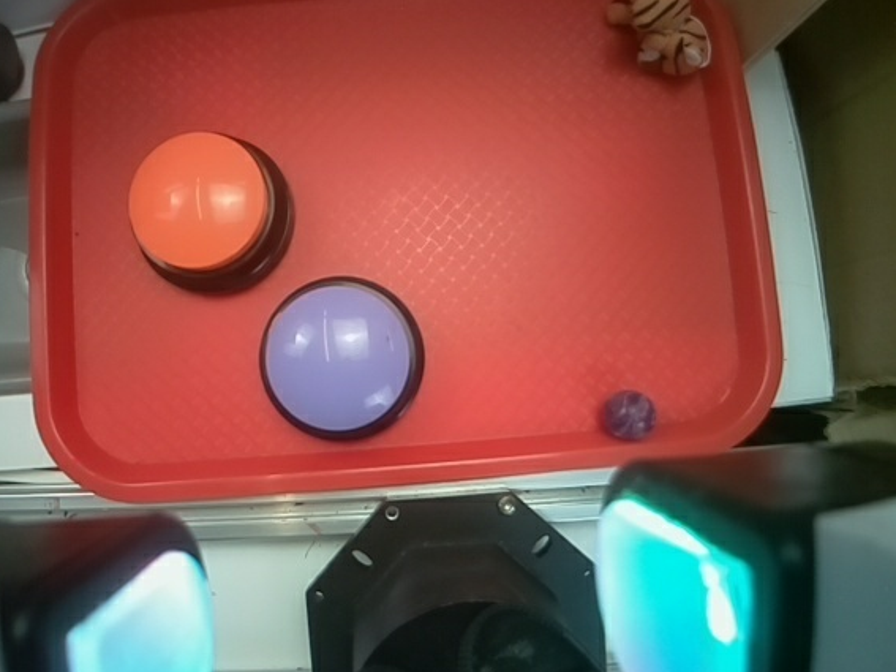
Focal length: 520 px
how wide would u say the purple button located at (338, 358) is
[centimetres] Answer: approximately 8.1 centimetres
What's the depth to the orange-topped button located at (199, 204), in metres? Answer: approximately 0.257 metres
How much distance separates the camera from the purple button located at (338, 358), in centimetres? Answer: approximately 25.7 centimetres
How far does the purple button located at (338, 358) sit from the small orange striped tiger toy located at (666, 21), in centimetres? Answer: approximately 24.6 centimetres
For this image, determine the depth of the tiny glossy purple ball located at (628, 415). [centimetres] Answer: approximately 26.7 centimetres
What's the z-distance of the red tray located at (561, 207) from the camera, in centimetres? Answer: approximately 29.7 centimetres
